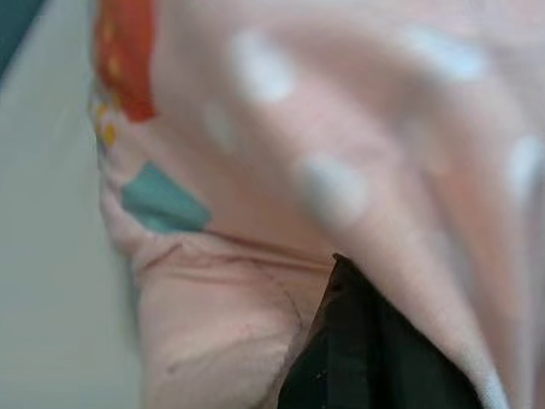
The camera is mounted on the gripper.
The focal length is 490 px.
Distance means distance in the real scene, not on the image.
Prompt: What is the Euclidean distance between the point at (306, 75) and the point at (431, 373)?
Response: ~5.1 cm

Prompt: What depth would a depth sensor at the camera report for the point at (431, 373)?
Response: ~6.1 cm

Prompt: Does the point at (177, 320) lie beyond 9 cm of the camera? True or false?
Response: True

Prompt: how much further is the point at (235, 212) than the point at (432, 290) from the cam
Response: ~5.5 cm

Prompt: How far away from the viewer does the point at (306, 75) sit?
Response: ~8.3 cm

